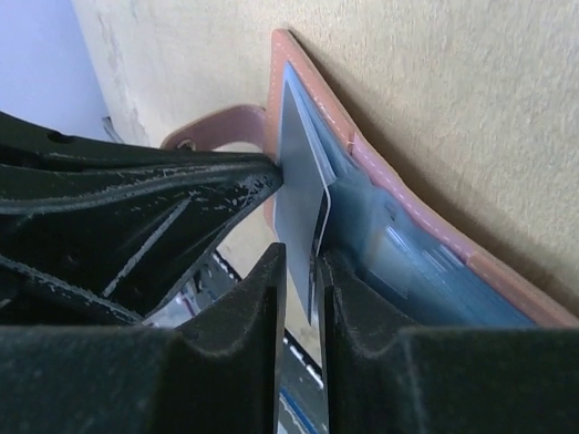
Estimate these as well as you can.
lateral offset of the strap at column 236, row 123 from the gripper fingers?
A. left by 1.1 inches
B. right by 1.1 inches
A
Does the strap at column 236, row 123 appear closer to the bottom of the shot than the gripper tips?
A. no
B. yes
A
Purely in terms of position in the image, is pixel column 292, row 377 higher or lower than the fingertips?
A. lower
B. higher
A
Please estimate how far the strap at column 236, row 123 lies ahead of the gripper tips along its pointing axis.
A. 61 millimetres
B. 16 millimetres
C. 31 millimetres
A
